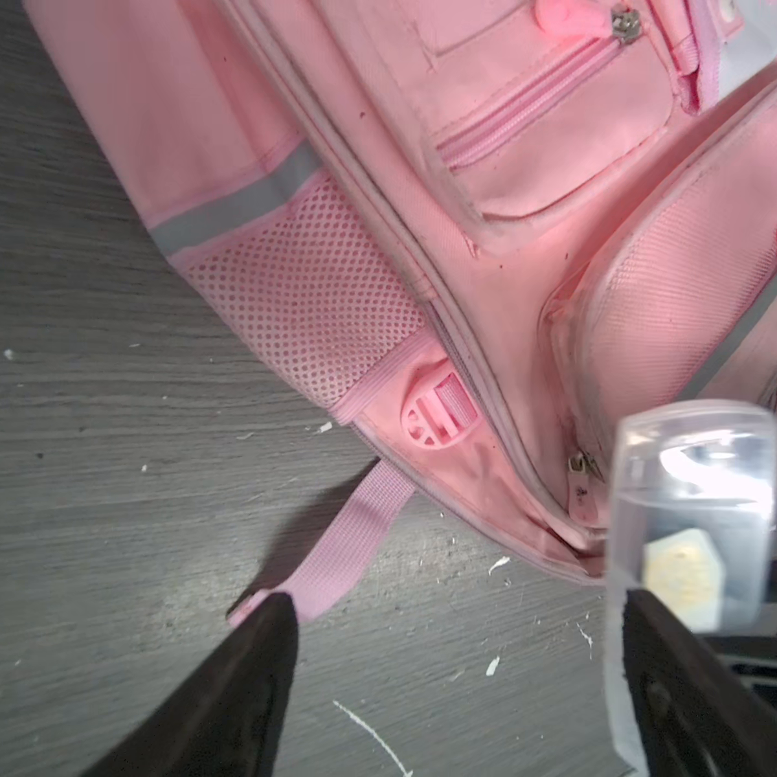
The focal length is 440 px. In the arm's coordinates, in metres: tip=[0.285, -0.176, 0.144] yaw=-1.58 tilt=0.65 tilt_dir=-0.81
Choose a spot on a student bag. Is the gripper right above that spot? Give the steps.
Student bag: at (524, 169)
Where the gripper would land: (316, 479)
Error right in the image ≈ 0.053 m
Error up in the image ≈ 0.115 m
Image right, in the arm's axes = (cos(yaw), sin(yaw)) = (cos(-1.58), sin(-1.58)) = (-0.009, -1.000)
Image up, in the arm's axes = (-sin(yaw), cos(yaw)) = (1.000, -0.009)
Move = error right × image right + error up × image up = 0.053 × (-0.009, -1.000) + 0.115 × (1.000, -0.009) = (0.115, -0.054) m
Target = tip + move = (0.285, -0.176) + (0.115, -0.054) = (0.400, -0.230) m
Length of the move = √(0.115² + (-0.054)²) = 0.127 m
Lined up (within 0.02 m)? 0.127 ≥ 0.02, so no
